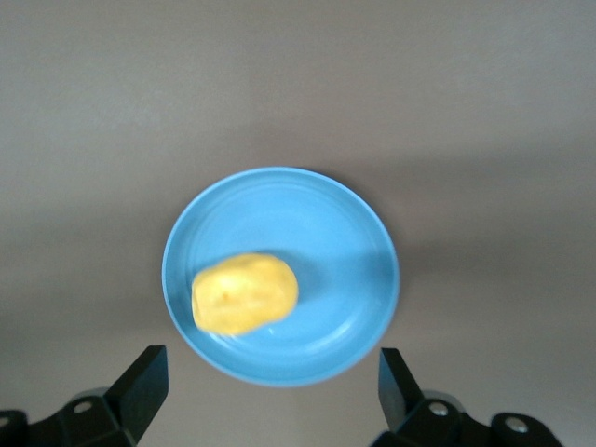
Distance from the fingertips to the plate located at column 294, row 214: 0.163 m.
